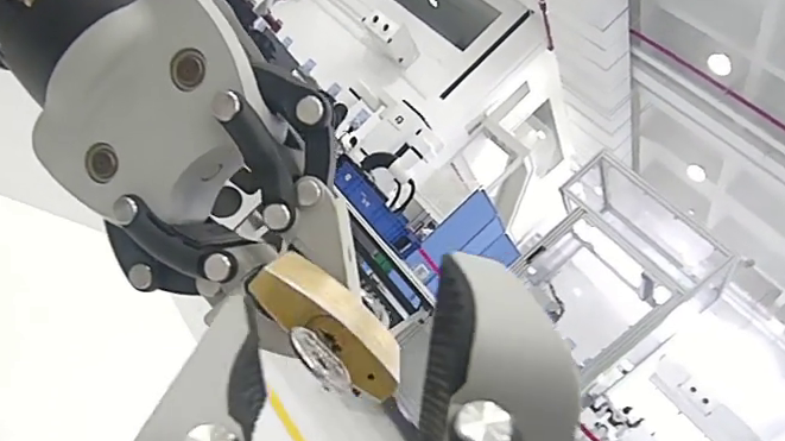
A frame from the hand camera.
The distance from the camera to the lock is 6 inches.
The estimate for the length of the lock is 2 inches.
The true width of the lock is 1 inch.
